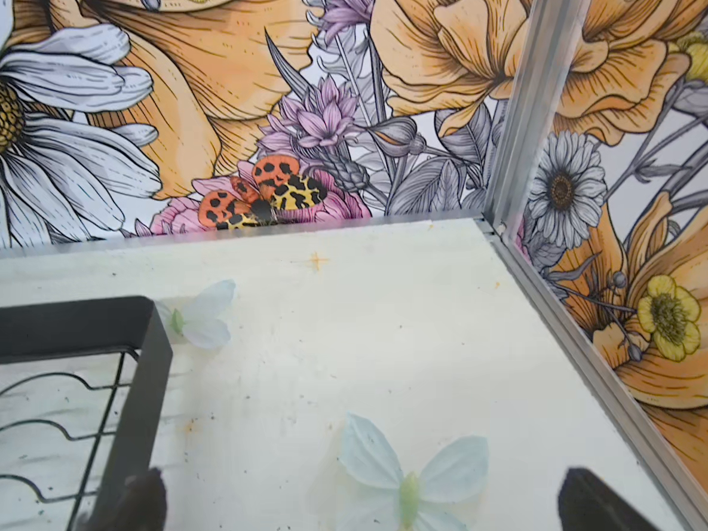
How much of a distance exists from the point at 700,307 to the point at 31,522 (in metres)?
0.461

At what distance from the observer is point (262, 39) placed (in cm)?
38.5

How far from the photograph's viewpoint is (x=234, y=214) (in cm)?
49.2

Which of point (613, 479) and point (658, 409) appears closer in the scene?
point (613, 479)

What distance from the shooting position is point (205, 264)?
0.423m

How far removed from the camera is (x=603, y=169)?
379 mm

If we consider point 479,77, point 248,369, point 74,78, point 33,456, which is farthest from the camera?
point 479,77

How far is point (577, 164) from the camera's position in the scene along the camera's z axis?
1.350ft

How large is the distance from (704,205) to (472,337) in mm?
195

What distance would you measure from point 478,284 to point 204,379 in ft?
0.883

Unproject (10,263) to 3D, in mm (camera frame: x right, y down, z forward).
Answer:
(-351, -2, 420)

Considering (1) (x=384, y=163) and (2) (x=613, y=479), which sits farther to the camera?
(1) (x=384, y=163)

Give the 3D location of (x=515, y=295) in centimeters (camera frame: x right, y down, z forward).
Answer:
(16.2, 2.9, 39.6)

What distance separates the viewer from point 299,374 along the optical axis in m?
0.326

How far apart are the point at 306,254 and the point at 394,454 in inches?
8.82

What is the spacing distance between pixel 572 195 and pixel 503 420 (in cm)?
25.1

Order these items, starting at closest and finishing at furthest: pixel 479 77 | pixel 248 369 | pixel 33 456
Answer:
pixel 33 456 < pixel 248 369 < pixel 479 77

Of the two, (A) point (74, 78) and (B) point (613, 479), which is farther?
(A) point (74, 78)

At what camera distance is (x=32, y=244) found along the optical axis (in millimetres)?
468

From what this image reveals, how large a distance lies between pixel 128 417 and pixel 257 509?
0.095 metres

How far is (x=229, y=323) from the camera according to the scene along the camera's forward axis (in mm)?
364

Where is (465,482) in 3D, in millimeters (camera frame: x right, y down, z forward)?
(75, 135, 266)

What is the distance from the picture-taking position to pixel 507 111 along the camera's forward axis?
1.535 ft
